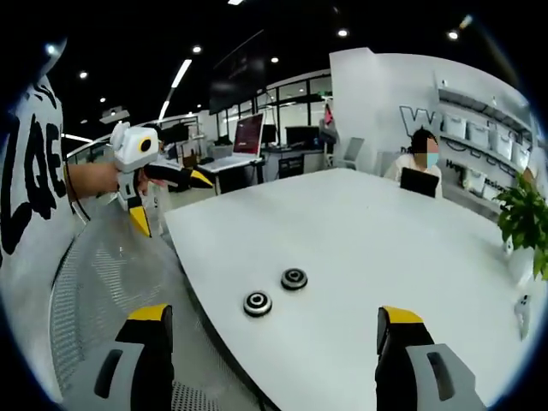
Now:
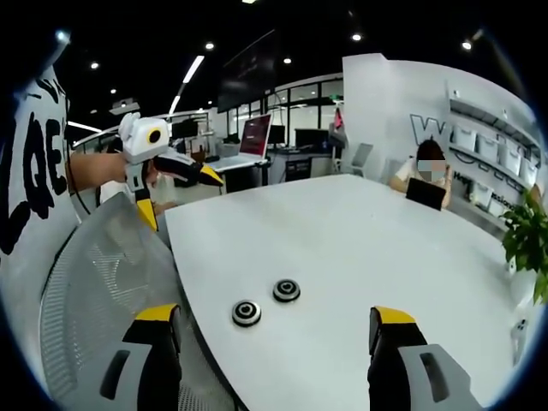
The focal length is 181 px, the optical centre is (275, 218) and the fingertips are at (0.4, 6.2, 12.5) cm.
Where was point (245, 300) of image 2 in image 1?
[255, 291]
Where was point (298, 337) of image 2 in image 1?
[309, 324]
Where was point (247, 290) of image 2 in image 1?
[256, 282]
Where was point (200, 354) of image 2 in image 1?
[212, 349]
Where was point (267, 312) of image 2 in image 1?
[277, 302]
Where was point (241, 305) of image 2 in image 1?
[252, 295]
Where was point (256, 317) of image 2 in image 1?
[267, 306]
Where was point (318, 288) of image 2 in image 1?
[323, 276]
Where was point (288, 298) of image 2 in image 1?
[296, 286]
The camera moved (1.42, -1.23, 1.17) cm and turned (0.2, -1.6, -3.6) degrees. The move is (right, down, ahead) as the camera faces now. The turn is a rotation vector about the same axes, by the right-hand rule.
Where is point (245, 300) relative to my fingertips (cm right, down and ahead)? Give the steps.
Match in image 1: (255, 291)
Lens distortion: too large to triangulate
Depth ≈ 25.2 cm
Right of the camera ≈ -4.6 cm
Down from the camera ≈ 12.6 cm
From the fingertips = (right, down, depth) − fingertips = (-4.6, 12.6, 25.2) − (0.4, 6.2, 12.5) = (-5.0, 6.4, 12.7) cm
Is that point where the fingertips would close? no
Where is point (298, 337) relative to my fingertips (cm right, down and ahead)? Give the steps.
Match in image 1: (309, 324)
Lens distortion: large, but it mostly cancels out here
With the camera's turn undone = (309, 324) rotated by (-0.2, 1.6, 3.6) degrees = (308, 328)
Shift in x = 308 − 298 = 10 px
Pixels from centre = 308 − 275 = 33 px
Depth = (focal length × move right − pixels from centre × move ahead) ÷ shift = (181 × 1.42 − 33 × 1.17) ÷ 10 = (257.02 − 38.61) ÷ 10 = 218.41 ÷ 10 = 21.8 cm
Right of the camera ≈ 3.3 cm
Down from the camera ≈ 17.2 cm
From the fingertips = (right, down, depth) − fingertips = (3.3, 17.2, 21.8) − (0.4, 6.2, 12.5) = (2.9, 11.0, 9.3) cm
Is that point where the fingertips would close? no
